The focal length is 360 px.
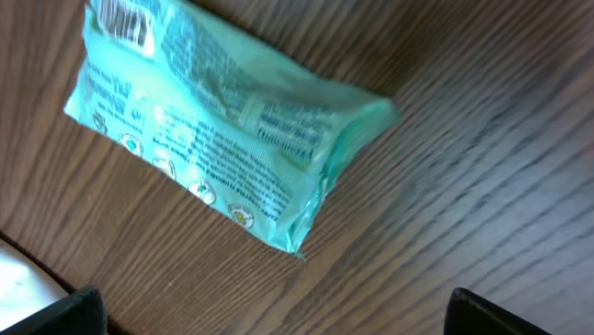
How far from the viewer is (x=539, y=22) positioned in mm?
122

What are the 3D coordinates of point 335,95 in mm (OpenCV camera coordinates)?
(15, -28, 139)

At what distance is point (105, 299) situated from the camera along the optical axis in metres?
0.239

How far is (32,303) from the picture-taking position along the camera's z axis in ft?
0.723

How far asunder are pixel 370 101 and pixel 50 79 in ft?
0.501

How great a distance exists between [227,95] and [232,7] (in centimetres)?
3.5

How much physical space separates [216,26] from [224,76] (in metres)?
0.019

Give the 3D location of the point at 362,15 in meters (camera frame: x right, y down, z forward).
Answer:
(0.023, -0.054, 0.130)

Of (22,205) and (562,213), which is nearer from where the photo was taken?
(562,213)

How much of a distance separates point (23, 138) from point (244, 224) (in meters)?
0.143

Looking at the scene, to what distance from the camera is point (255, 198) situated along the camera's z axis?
0.456 feet

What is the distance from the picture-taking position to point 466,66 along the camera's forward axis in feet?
0.430

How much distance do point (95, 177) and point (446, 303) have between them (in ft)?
0.647

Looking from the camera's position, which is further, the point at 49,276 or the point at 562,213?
the point at 49,276

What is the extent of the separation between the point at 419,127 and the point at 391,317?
0.356 feet

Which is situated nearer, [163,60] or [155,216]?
[163,60]

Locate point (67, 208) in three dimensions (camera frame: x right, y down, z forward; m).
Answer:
(-0.139, 0.025, 0.205)

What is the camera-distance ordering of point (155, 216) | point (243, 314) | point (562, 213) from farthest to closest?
point (243, 314) > point (155, 216) > point (562, 213)

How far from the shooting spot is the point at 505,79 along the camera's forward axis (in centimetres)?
13.1

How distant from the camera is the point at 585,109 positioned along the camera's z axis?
131mm

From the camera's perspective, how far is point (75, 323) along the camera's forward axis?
7.7cm

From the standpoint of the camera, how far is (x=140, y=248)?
0.682 feet

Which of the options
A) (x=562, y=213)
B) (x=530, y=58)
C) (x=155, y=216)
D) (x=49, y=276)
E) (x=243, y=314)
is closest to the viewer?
(x=530, y=58)
